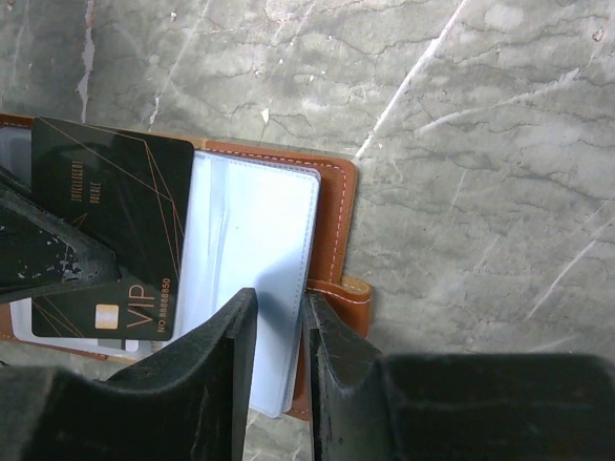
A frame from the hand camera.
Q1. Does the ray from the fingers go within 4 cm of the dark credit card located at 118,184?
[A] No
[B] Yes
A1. [A] No

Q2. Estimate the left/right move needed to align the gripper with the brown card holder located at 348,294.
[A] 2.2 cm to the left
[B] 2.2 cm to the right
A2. [B] 2.2 cm to the right

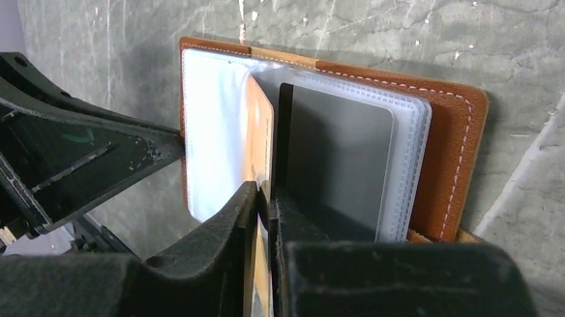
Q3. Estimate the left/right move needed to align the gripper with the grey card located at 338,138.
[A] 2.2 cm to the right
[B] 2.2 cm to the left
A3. [A] 2.2 cm to the right

